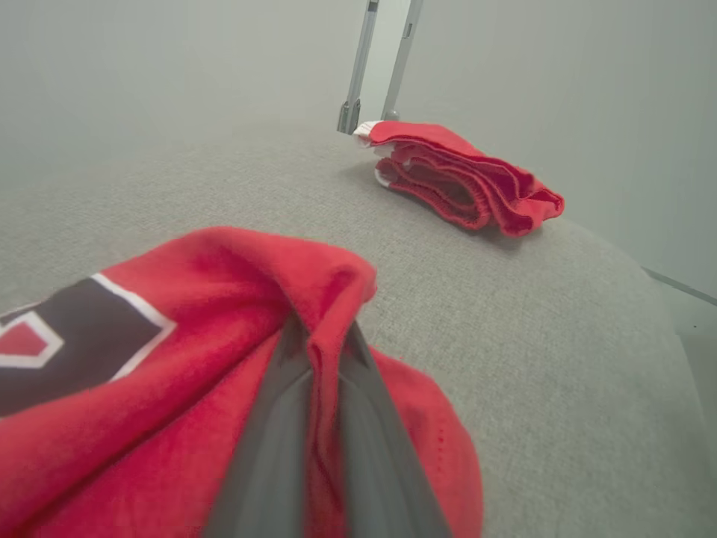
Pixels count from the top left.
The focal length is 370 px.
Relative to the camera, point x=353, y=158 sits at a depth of 39.0 cm.
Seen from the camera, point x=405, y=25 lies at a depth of 94.4 cm.
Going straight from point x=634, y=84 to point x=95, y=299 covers 106.5 cm.
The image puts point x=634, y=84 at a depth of 82.5 cm.
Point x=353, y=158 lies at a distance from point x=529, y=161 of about 74.5 cm.
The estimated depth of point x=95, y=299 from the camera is 10.6 cm.
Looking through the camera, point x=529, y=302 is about 26.1 cm away.
